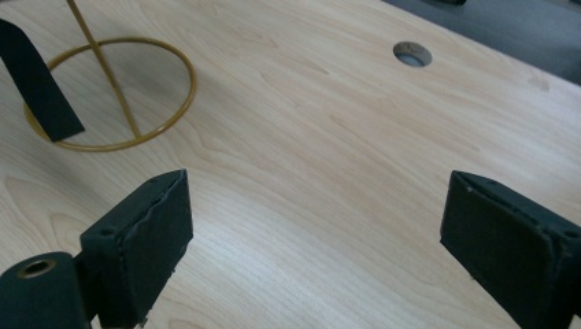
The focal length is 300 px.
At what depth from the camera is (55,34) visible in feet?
1.109

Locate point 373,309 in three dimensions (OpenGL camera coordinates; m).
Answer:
(0.059, -0.103, -0.210)

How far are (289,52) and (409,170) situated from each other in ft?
0.639

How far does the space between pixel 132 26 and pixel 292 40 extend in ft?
0.637

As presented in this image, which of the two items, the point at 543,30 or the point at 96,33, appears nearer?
the point at 96,33

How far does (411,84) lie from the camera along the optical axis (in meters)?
0.342

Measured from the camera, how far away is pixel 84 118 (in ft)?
0.915

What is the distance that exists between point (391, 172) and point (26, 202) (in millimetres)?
303

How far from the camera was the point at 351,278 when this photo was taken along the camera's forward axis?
22.0 centimetres

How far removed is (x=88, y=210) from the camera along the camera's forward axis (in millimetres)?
232

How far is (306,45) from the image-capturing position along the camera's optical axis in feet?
1.196

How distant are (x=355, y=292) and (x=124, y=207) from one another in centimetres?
18.8

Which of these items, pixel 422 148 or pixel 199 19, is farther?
pixel 199 19

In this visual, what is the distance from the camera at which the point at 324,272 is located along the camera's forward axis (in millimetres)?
221

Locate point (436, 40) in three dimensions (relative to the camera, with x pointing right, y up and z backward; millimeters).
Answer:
(195, 165, -395)

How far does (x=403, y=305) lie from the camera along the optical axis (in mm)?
213

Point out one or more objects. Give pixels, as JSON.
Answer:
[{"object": "hanging strap", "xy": [37, 82]}, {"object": "ring", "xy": [108, 93]}]

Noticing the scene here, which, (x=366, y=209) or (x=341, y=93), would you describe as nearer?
(x=366, y=209)
